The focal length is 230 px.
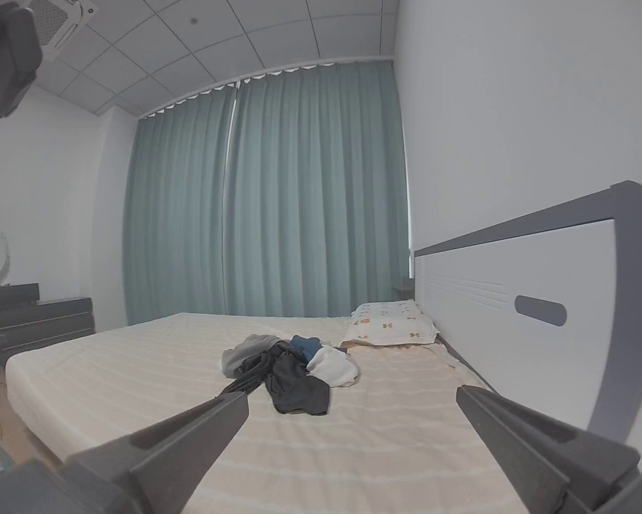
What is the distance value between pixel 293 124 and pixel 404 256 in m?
1.62

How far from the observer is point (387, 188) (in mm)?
1896

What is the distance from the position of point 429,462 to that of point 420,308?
1.09 m

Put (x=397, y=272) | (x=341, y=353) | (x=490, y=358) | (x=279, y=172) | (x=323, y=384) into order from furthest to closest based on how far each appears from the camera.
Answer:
(x=279, y=172), (x=397, y=272), (x=341, y=353), (x=323, y=384), (x=490, y=358)

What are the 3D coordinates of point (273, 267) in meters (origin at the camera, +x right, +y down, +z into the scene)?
(-0.431, 0.090, 2.042)

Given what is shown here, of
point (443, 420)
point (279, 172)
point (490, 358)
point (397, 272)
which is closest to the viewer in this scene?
point (443, 420)

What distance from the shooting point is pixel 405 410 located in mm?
460

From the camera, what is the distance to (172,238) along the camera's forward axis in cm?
227.5

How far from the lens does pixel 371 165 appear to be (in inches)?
75.80

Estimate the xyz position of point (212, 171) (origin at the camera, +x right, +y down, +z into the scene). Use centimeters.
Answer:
(-111.7, -87.6, 220.3)

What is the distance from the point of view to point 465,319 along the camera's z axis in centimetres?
65.3

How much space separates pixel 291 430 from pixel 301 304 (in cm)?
156.0

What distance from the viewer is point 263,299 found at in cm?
205.1

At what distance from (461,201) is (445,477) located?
79.9 cm

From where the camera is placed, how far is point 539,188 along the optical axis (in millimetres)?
311

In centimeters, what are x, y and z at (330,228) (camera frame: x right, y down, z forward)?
(7.9, -24.1, 196.3)

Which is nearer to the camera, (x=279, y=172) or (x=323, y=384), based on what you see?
(x=323, y=384)

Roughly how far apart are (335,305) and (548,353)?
1.71 metres

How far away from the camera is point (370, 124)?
1.93 meters

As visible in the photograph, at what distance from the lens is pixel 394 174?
1882mm

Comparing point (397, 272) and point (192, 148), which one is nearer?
point (397, 272)

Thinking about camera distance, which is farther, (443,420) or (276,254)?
(276,254)

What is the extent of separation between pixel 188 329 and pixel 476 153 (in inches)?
65.51
